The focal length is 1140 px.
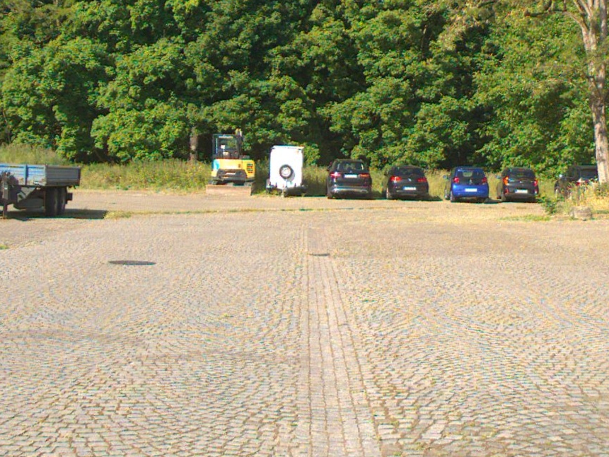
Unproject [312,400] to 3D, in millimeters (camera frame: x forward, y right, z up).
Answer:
(7799, 53, -1108)

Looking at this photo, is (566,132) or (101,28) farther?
(101,28)

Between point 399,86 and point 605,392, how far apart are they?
176 ft

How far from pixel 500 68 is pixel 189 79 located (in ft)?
54.7

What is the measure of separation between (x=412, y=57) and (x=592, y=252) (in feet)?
136

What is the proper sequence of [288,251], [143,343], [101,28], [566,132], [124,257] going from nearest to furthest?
[143,343] → [124,257] → [288,251] → [566,132] → [101,28]

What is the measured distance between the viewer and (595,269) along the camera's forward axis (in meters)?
17.0

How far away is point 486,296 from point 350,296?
5.52ft

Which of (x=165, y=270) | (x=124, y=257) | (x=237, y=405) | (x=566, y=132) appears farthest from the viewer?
(x=566, y=132)

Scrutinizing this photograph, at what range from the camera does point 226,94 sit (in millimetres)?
61819

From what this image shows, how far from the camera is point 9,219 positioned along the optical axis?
30641mm

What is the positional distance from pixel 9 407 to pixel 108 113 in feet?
210

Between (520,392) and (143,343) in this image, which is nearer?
(520,392)

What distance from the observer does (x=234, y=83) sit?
59.6 m

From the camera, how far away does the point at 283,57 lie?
2432 inches

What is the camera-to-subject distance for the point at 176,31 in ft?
201

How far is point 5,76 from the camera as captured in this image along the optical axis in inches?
2511

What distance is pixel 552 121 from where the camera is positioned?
58.9 metres

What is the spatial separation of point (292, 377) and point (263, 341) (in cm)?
170

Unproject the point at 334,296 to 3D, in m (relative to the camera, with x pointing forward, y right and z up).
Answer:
(14.23, 0.38, -0.80)

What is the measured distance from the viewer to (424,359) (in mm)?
9203

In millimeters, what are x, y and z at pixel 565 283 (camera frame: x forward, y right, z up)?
(14993, 3431, -685)

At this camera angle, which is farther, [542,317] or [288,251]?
[288,251]
